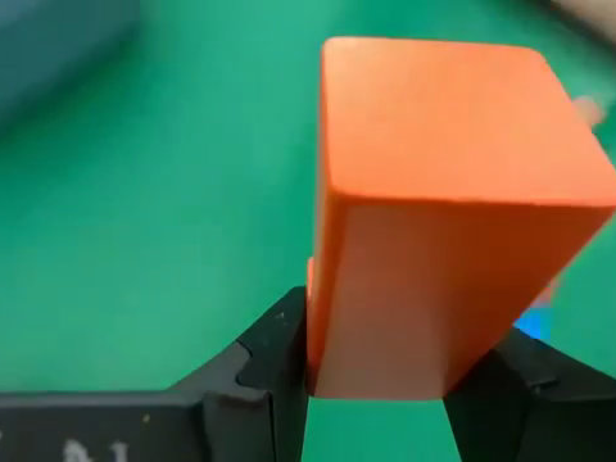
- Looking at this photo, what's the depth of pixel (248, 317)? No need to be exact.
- 265 millimeters.
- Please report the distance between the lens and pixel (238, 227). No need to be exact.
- 287 millimeters.
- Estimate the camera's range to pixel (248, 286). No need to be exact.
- 273 millimeters.
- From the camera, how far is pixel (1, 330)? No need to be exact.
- 228 millimeters.
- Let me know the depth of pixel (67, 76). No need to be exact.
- 293 millimeters.
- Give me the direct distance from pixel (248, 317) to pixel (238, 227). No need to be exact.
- 62 millimeters.
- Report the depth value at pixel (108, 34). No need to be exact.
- 297 millimeters.
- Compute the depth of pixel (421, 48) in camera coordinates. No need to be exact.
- 70 millimeters.
